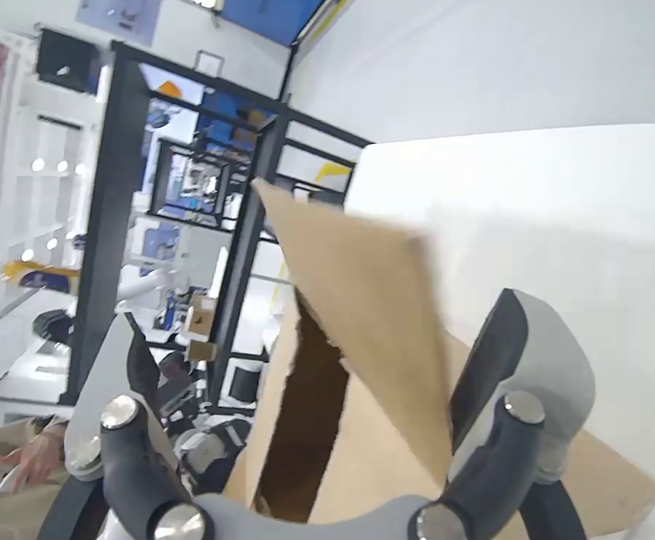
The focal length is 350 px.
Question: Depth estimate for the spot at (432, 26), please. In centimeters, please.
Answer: 170.3 cm.

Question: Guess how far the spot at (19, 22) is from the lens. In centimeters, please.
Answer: 312.6 cm.

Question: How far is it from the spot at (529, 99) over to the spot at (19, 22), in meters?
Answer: 4.495 m.

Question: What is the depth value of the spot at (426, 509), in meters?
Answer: 0.055 m.

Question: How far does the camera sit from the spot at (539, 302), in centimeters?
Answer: 9.2 cm.

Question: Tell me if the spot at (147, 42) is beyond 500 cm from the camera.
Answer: No.

